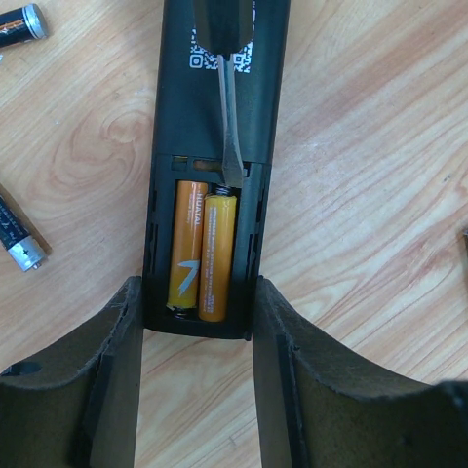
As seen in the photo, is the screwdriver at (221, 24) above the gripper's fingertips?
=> Yes.
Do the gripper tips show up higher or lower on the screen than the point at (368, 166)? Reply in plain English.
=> In the frame, the gripper tips appear lower than the point at (368, 166).
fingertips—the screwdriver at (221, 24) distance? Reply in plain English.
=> I'd put it at 8.6 cm.
